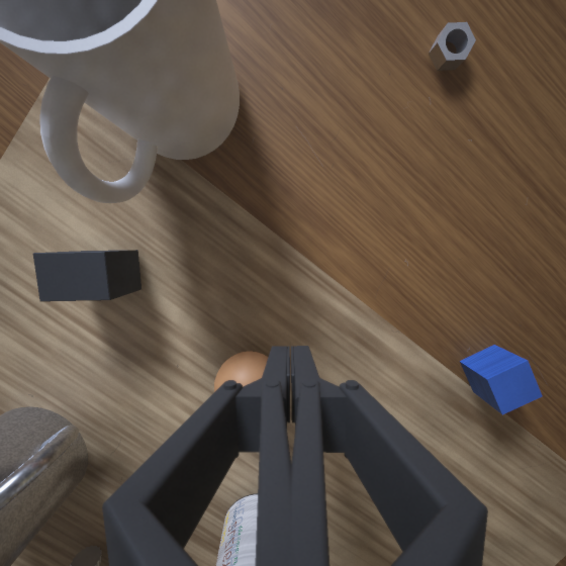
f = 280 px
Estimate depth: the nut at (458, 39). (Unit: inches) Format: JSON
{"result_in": 6.5}
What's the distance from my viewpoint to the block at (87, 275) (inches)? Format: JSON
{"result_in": 5.9}
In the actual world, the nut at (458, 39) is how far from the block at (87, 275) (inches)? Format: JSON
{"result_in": 9.9}
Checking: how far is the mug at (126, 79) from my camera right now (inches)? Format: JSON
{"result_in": 3.6}
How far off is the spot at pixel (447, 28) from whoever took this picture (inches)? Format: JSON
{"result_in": 6.2}
